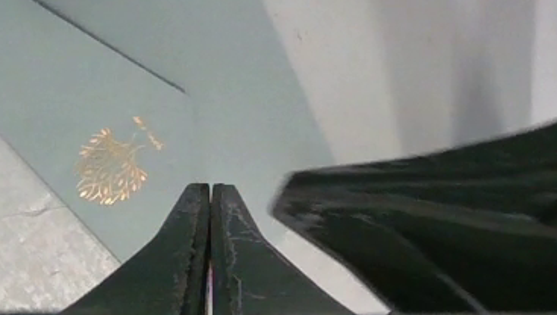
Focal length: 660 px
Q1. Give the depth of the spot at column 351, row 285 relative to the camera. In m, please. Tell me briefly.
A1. 0.40 metres.

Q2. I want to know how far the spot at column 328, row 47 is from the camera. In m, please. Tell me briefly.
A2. Maybe 0.31 metres.

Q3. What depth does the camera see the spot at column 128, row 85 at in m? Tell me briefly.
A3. Close to 0.23 metres.

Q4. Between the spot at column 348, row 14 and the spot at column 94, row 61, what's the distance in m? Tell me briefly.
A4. Best guess: 0.14 metres.

